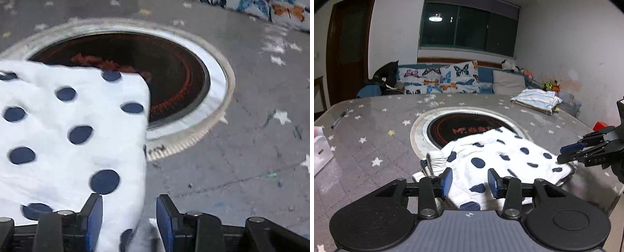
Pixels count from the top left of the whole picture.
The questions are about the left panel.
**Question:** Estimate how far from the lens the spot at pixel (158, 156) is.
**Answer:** About 9.1 in.

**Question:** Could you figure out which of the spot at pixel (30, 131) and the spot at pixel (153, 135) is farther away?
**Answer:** The spot at pixel (153, 135).

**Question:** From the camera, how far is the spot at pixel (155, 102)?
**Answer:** About 11.6 in.

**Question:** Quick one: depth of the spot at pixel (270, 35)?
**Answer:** About 18.5 in.

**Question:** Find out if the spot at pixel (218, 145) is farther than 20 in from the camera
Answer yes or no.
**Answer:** No.

